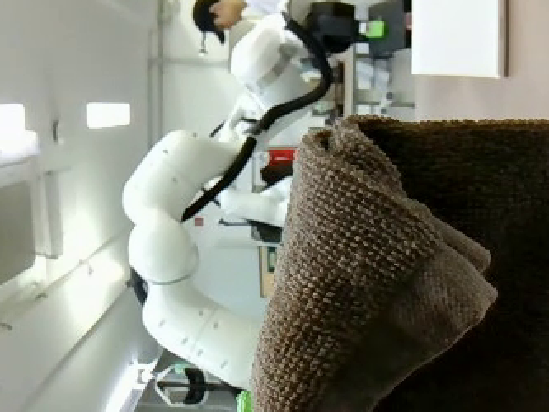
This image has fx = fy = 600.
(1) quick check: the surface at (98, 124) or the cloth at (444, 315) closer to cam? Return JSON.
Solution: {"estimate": "cloth at (444, 315)"}
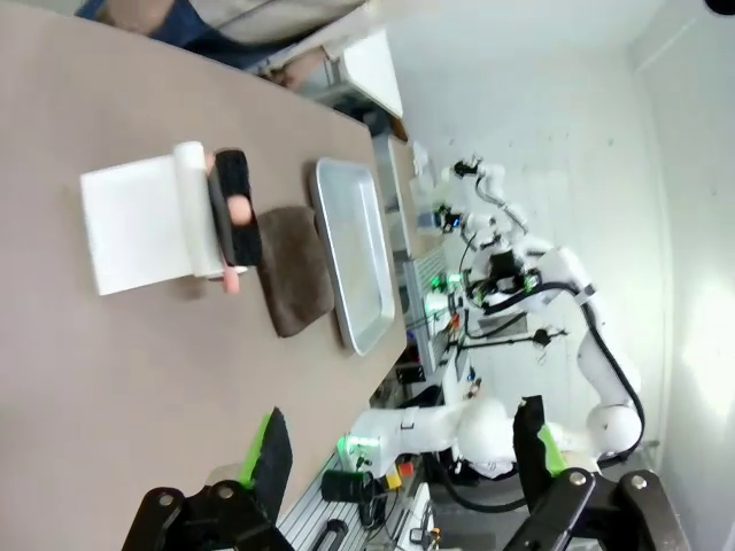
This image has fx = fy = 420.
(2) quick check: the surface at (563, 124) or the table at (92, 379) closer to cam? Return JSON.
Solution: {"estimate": "table at (92, 379)"}
